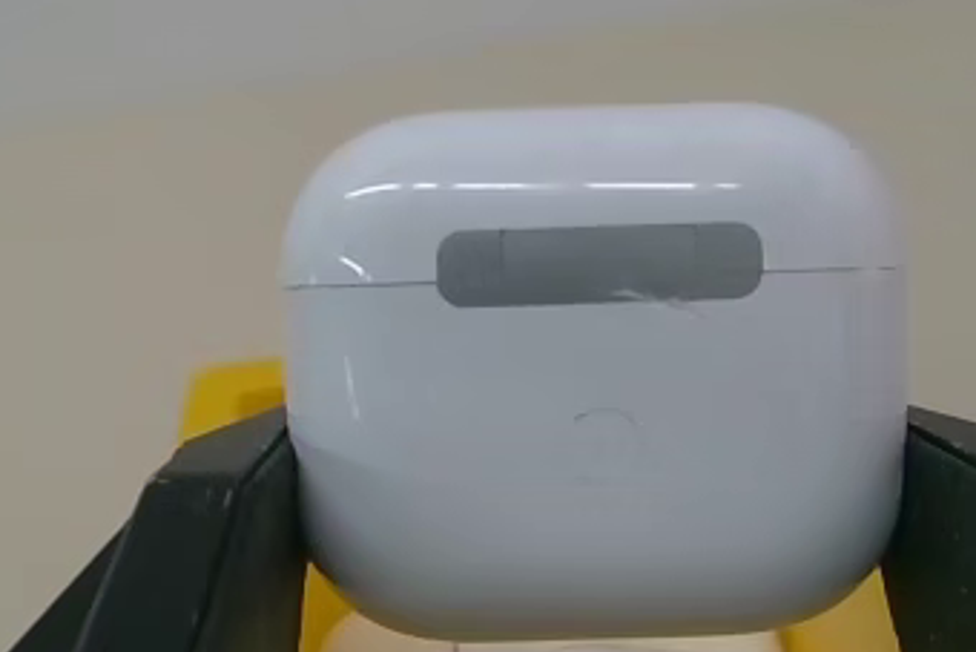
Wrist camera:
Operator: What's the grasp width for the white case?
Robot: Best guess: 4.8cm.
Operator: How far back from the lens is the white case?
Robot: Its depth is about 8.5cm.
